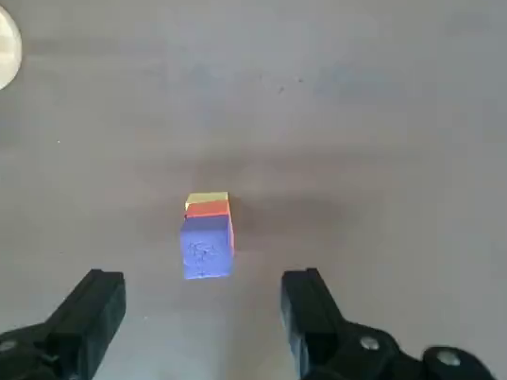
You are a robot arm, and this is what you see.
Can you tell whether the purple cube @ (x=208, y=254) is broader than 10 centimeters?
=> no
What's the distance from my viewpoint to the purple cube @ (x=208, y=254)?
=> Roughly 42.3 centimeters.
